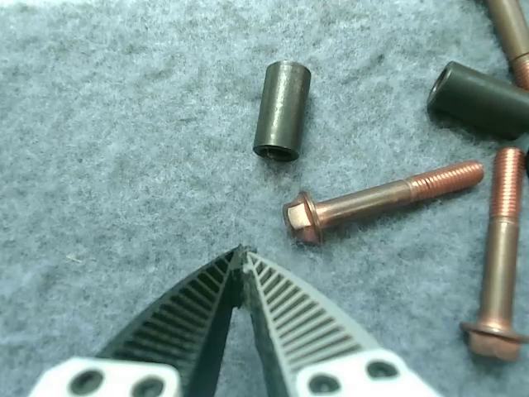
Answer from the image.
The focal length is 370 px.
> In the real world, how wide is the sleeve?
0.017 metres
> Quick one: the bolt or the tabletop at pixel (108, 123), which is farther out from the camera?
the tabletop
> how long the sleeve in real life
0.037 metres
